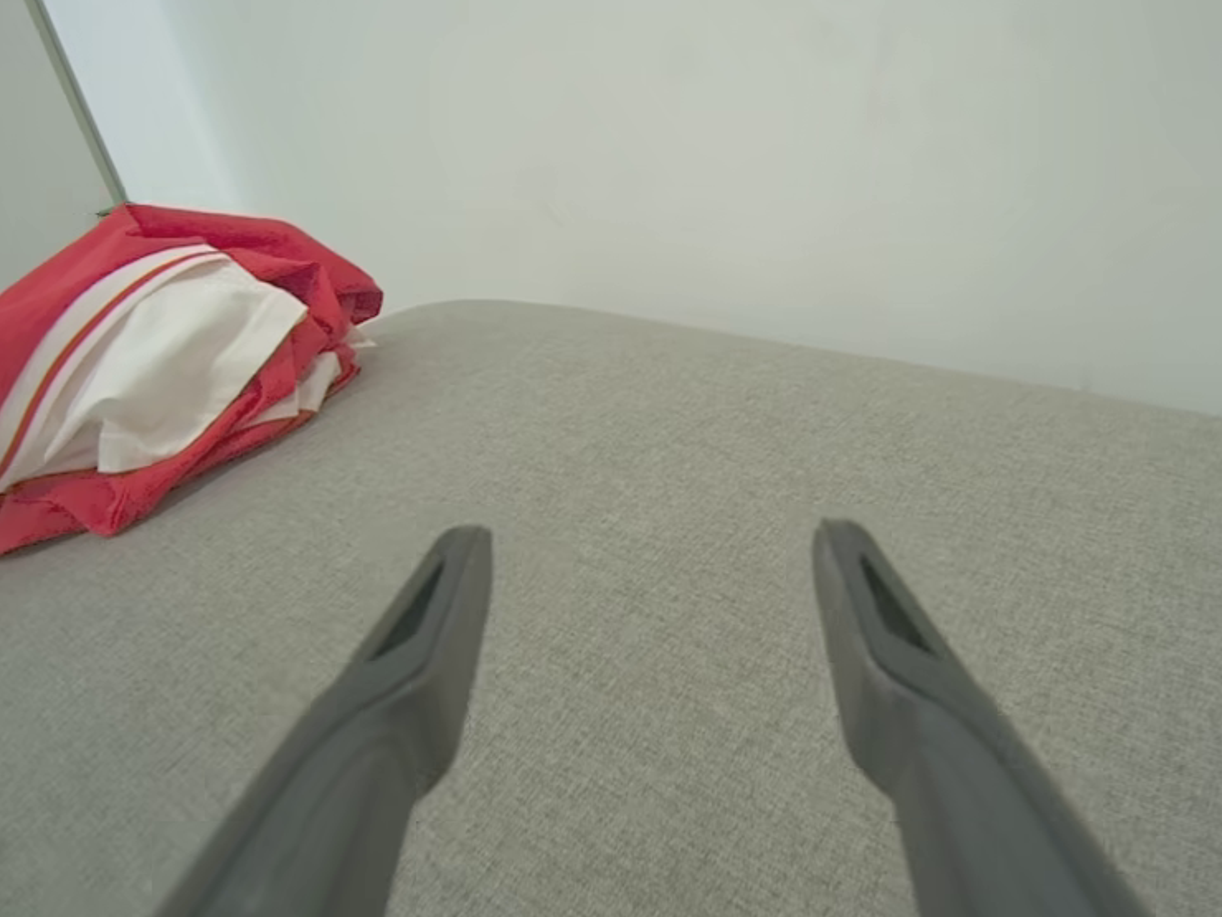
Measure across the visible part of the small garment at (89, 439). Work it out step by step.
Actual size: about 12.1 cm
Opposite edges: (3, 294), (136, 519)
Size in pixels = sqrt((136 - 3)^2 + (519 - 294)^2) = 261 px
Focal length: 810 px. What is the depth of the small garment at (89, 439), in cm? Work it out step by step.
Depth = focal length * actual size / size in pixels = 810 * 12.1 / 261 = 37.6 cm
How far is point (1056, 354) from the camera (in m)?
0.528
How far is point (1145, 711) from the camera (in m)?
0.203
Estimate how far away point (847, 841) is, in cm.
18.8
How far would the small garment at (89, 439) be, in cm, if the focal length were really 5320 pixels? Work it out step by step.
Depth = focal length * actual size / size in pixels = 5320 * 12.1 / 261 = 246.6 cm
